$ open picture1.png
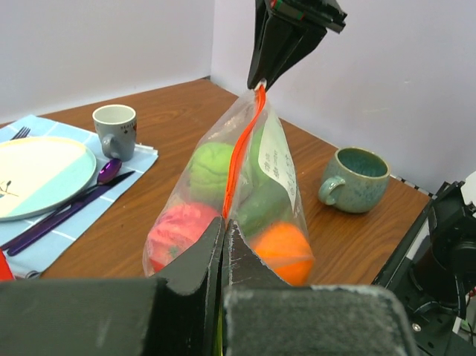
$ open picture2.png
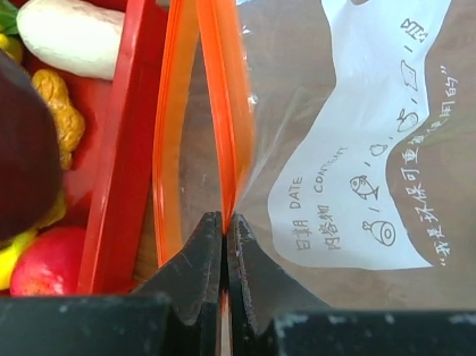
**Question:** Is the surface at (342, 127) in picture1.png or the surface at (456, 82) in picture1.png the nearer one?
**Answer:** In the depth comparison of the surface at (342, 127) in picture1.png and the surface at (456, 82) in picture1.png, the closer one is the surface at (456, 82) in picture1.png.

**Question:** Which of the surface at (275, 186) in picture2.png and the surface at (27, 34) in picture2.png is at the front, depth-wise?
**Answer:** Of the surface at (275, 186) in picture2.png and the surface at (27, 34) in picture2.png, the shallower in depth is the surface at (275, 186) in picture2.png.

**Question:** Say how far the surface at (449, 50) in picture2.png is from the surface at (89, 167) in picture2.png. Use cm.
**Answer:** The distance separating the surface at (449, 50) in picture2.png and the surface at (89, 167) in picture2.png is roughly 29.2 centimetres.

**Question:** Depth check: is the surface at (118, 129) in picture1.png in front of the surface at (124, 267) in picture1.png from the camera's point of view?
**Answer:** nope

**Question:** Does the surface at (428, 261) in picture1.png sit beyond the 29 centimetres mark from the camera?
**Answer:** yep

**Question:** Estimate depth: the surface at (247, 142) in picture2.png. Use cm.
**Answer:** The z-distance from the camera to the surface at (247, 142) in picture2.png is 12.4 centimetres.

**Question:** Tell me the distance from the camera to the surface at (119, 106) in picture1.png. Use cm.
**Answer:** From the lens, the surface at (119, 106) in picture1.png is about 51.6 centimetres away.

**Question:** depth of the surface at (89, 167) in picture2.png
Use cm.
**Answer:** The surface at (89, 167) in picture2.png lies at roughly 38.6 centimetres from the camera.

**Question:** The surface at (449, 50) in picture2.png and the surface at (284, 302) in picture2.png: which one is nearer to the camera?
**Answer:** Looking at the surface at (449, 50) in picture2.png and the surface at (284, 302) in picture2.png, what sits nearer the lens is the surface at (284, 302) in picture2.png.

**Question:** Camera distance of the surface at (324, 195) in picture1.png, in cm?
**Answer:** The distance from the camera to the surface at (324, 195) in picture1.png comes out to 46.0 centimetres.

